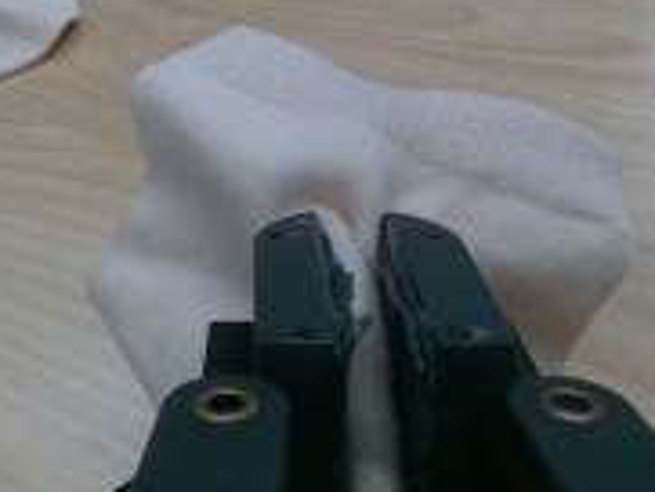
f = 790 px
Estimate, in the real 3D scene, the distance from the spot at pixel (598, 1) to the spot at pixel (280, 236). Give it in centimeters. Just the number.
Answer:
19.7
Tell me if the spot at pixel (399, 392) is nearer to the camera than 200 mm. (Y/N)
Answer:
Y
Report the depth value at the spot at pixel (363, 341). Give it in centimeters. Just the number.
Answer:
9.1
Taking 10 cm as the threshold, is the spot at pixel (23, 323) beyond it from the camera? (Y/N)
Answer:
Y
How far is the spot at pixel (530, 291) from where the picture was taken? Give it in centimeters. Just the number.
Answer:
10.5
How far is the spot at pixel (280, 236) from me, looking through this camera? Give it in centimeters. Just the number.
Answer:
9.5
